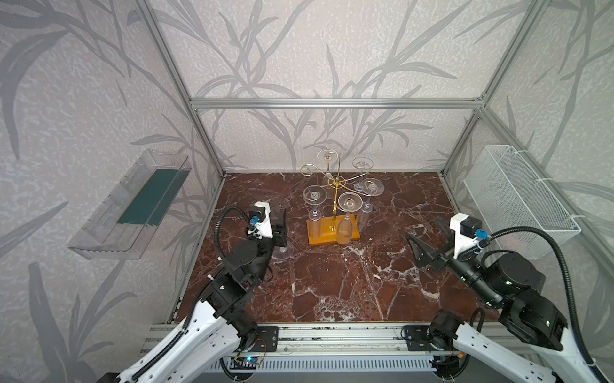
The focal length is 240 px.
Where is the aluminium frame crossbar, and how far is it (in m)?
(194, 103), 0.953 m
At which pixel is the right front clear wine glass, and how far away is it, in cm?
(371, 187), 72.0 cm
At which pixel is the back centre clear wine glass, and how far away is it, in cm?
(328, 156), 81.2 cm
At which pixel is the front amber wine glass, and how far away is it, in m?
(349, 202), 0.689 m
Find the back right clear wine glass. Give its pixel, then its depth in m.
(361, 163), 0.801 m
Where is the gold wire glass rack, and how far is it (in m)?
(336, 182), 0.760 m
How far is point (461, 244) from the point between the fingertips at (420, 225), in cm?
11.2
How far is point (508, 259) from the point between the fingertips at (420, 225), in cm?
19.2
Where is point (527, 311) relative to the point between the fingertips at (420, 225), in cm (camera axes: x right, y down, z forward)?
12.7, 13.2, -15.7
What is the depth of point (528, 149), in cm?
78.4
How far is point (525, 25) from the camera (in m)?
0.75
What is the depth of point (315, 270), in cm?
90.4
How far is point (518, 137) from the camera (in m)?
0.82
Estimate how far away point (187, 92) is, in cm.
92.3
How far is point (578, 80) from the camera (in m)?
0.63
